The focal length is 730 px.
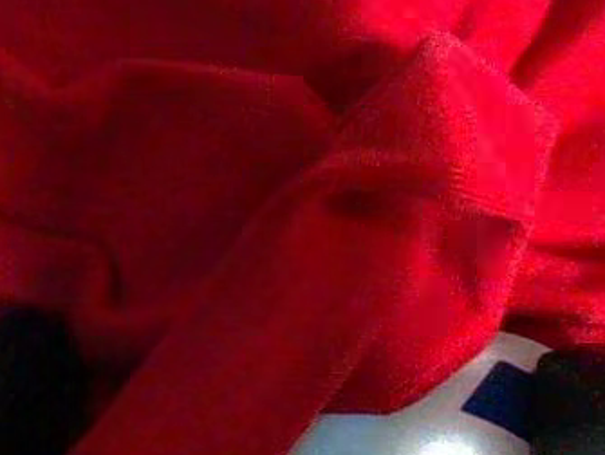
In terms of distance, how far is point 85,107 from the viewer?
0.08 metres

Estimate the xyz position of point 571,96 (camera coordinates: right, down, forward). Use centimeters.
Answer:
(3.3, -1.6, 9.5)

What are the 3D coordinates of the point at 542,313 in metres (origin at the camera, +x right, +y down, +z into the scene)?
(0.032, 0.012, 0.100)

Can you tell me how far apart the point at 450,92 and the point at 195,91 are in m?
0.03

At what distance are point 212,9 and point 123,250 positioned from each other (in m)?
0.03

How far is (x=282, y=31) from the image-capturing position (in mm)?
80

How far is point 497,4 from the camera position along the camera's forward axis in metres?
0.09

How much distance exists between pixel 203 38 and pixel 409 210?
2.9cm

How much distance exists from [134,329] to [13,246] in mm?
19

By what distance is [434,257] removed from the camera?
78 millimetres

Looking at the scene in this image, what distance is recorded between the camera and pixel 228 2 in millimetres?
79

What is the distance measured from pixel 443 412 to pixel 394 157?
3.6cm

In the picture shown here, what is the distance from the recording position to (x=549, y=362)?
9.1 cm

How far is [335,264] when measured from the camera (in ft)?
0.24

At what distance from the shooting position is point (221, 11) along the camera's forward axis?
0.08 metres

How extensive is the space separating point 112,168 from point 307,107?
0.02 metres

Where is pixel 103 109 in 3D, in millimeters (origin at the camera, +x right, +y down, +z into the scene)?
(-23, -13, 82)

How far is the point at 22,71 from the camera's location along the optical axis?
8.5cm
